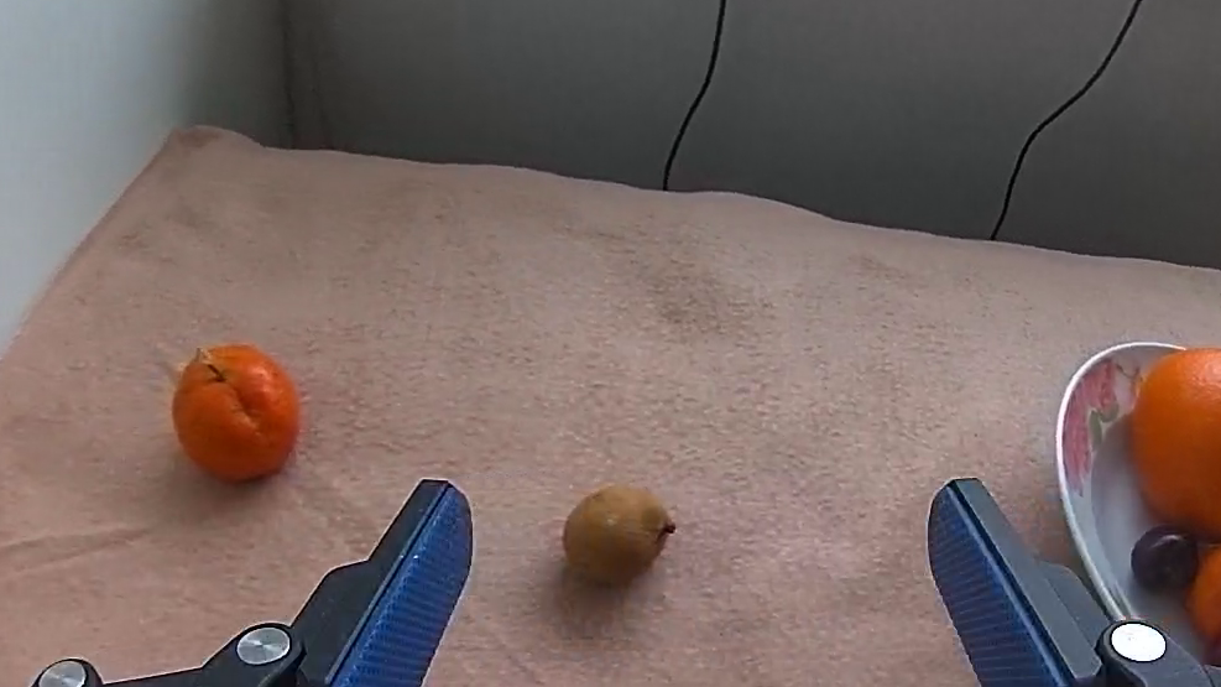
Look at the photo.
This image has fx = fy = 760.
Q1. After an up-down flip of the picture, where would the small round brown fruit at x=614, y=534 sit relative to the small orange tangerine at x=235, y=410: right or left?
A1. Right.

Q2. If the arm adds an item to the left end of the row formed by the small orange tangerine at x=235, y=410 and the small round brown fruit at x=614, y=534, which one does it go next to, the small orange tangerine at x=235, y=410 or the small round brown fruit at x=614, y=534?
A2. The small orange tangerine.

